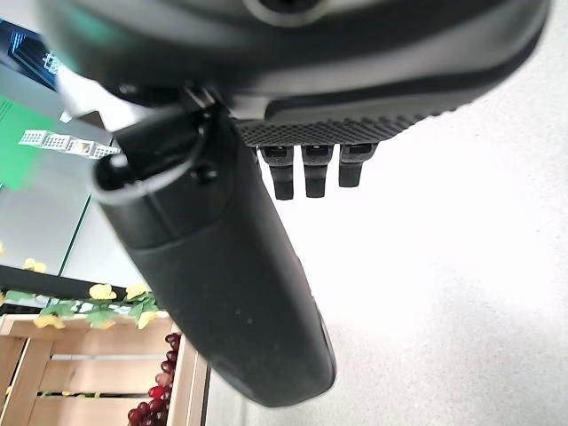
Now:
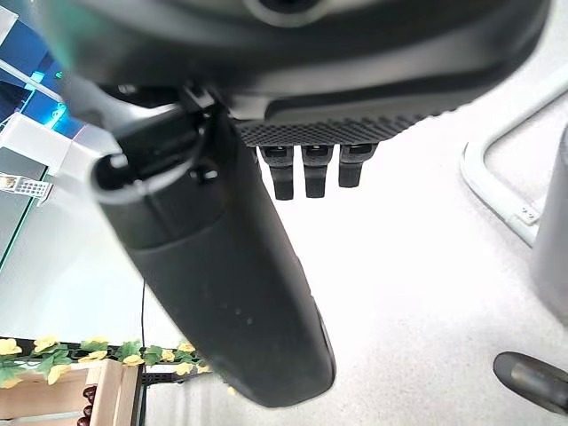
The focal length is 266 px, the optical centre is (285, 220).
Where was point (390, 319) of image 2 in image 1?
[471, 304]
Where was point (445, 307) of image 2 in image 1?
[543, 296]
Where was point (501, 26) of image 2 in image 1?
on the gripper
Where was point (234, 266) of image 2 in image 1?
on the gripper
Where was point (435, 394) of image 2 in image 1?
[520, 387]
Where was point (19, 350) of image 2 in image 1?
[114, 295]
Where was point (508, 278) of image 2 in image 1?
out of view
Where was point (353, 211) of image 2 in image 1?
[433, 183]
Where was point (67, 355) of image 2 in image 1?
[152, 304]
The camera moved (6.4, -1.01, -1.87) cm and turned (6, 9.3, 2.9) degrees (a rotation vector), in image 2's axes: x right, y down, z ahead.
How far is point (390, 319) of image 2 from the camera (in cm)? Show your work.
Match in image 1: (471, 304)
Lens distortion: small
Corrected for the turn = (471, 304) rotated by (-6, -9.3, -2.9) degrees = (422, 318)
Disparity in x = 422 - 390 = 32 px
Pixels from centre = 422 - 285 = 137 px
Depth = (focal length × move right - pixels from centre × move ahead) / disparity = (266 × 6.4 - 137 × (-1.87)) / 32 = (1702.4 - (-256.19)) / 32 = 1958.59 / 32 = 61.2 cm
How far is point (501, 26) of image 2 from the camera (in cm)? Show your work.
Match in image 1: it moves with the camera, so can't triangulate
Estimated depth ≈ 4.7 cm
